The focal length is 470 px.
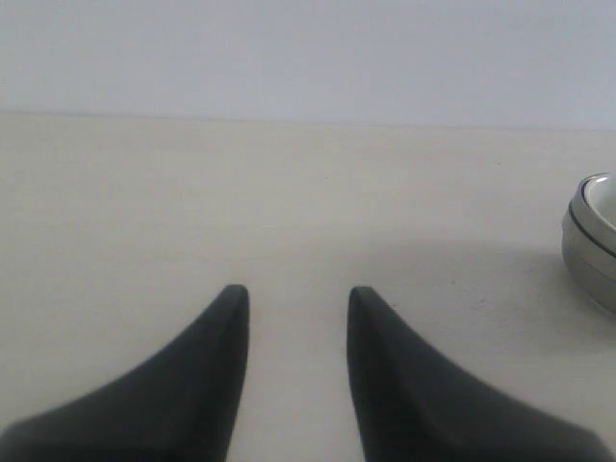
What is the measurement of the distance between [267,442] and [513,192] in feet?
1.31

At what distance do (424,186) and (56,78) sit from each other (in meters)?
0.50

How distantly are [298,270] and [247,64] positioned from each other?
0.34 meters

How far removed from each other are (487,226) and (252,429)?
0.31 m

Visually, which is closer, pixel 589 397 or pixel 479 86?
pixel 589 397

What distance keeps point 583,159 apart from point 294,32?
0.41 metres

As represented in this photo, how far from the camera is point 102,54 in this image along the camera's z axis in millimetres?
623

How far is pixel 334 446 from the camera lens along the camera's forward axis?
0.932ft

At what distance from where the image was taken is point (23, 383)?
310mm

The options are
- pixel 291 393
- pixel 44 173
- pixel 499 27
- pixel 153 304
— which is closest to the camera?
pixel 291 393

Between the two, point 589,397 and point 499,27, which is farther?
point 499,27

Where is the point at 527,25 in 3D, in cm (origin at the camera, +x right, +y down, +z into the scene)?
(28.7, -23.8, 62.0)

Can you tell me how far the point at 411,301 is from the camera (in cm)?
38.2

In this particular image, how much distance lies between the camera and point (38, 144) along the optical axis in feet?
1.92

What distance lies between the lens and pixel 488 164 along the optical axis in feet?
1.99

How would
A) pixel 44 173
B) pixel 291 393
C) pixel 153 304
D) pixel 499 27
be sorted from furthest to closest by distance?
pixel 499 27 > pixel 44 173 > pixel 153 304 > pixel 291 393

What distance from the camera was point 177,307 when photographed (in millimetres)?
367

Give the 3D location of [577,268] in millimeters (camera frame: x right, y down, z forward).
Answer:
(217, 47, 383)

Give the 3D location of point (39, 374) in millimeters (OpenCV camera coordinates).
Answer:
(-175, 109, 315)

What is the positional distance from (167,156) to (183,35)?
6.41 inches

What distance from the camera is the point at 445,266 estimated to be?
0.42 metres

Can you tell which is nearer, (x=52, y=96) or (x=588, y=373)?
(x=588, y=373)

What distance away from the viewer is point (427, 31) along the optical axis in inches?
24.34
